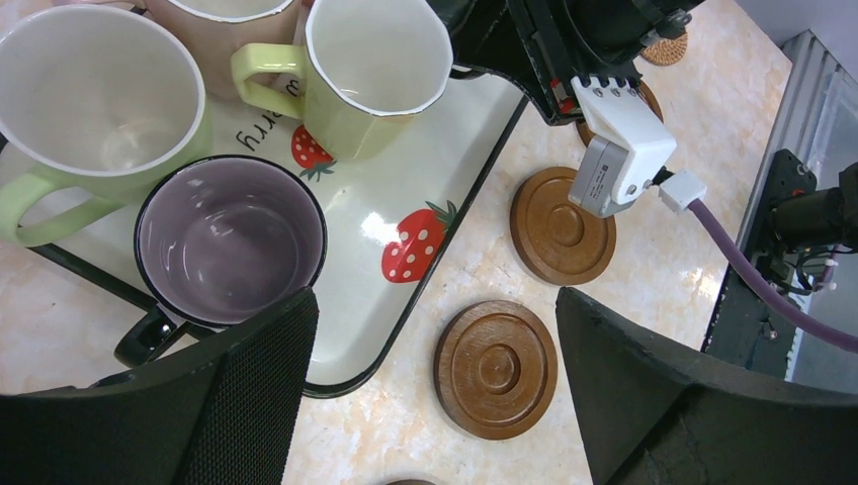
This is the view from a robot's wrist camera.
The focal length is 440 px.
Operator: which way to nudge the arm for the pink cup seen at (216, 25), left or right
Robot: left
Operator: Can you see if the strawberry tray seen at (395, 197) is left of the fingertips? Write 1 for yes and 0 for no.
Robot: 1
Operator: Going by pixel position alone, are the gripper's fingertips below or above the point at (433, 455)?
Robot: above
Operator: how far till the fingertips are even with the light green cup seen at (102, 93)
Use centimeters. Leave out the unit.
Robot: 14.1
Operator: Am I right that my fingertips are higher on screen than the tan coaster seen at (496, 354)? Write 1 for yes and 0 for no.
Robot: 1
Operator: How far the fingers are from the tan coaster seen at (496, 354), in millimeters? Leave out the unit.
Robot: 224
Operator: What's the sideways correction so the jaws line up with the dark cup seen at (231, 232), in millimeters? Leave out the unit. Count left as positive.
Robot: +138
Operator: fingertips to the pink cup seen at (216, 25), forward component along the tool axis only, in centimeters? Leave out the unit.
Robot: 13.4
